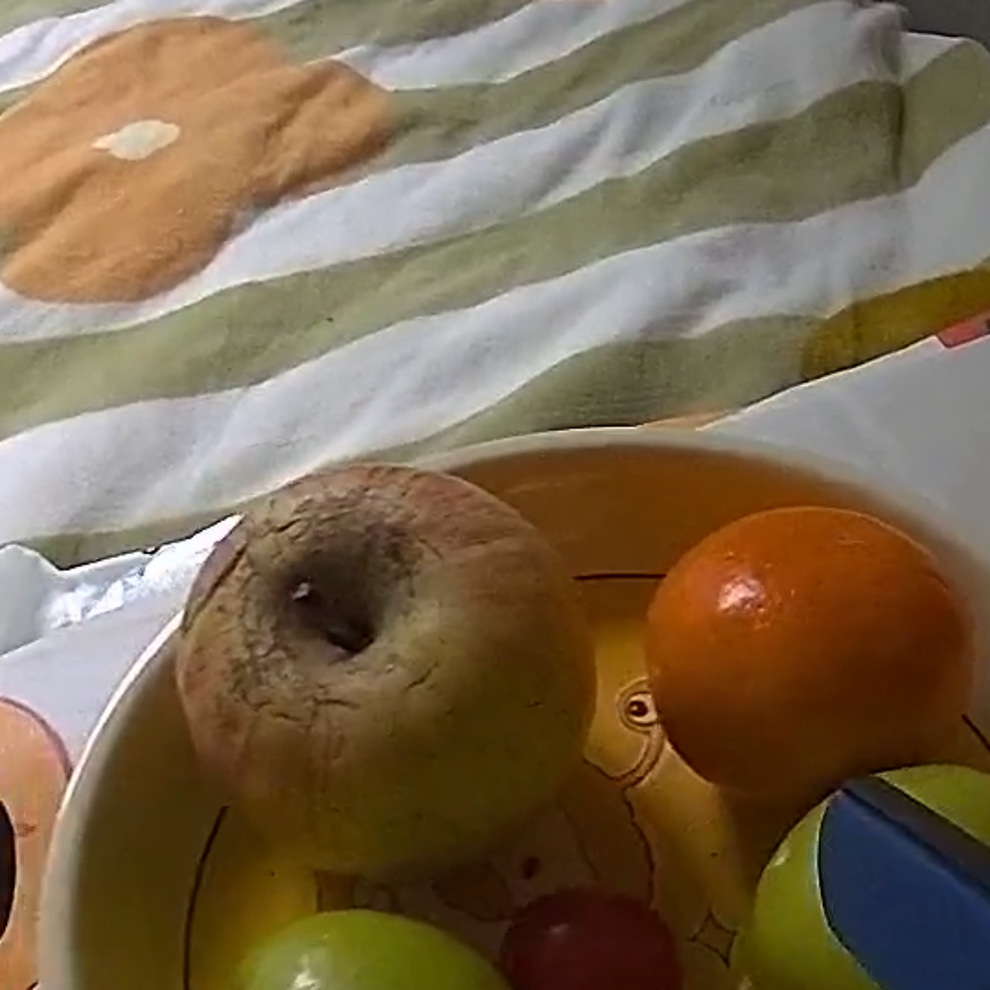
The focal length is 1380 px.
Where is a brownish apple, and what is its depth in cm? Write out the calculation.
Location: (381, 665)
Edge pixels: (223, 540), (547, 800)
Apparent size = √((547 − 223)² + (800 − 540)²) = 415 px
Physical size ≈ 7.0 cm
Depth = focal length × physical size / apparent size = 1380 × 7.0 / 415 = 23.3 cm
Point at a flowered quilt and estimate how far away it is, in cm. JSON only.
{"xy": [146, 175], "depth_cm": 75.1}
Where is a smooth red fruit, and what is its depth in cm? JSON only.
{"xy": [597, 972], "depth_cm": 21.1}
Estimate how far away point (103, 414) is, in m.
0.625
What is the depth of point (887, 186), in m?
0.675
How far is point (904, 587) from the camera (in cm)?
22.9
